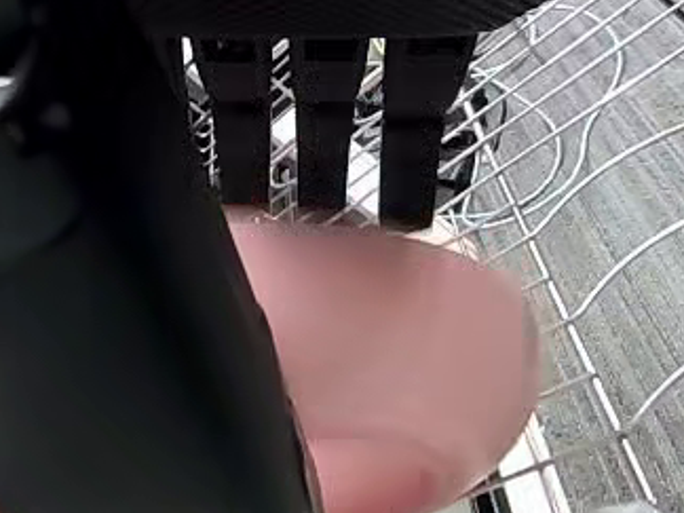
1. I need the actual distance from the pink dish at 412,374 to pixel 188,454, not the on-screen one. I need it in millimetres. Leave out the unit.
60
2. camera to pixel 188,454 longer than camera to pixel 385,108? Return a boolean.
False
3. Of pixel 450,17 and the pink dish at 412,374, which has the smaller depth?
pixel 450,17
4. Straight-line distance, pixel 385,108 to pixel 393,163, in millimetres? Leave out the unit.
12
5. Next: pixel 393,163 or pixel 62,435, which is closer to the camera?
pixel 62,435
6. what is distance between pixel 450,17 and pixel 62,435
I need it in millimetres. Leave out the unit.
59
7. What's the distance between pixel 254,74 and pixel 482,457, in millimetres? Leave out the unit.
85
